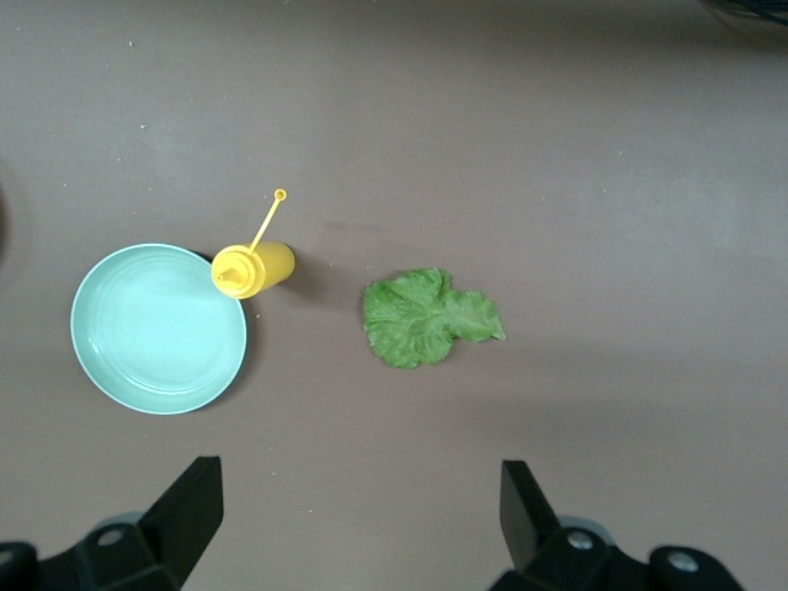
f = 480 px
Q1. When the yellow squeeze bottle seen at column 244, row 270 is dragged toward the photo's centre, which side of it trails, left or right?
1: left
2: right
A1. 1

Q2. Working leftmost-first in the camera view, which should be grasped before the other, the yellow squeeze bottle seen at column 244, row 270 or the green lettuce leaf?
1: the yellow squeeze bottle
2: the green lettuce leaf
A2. 1

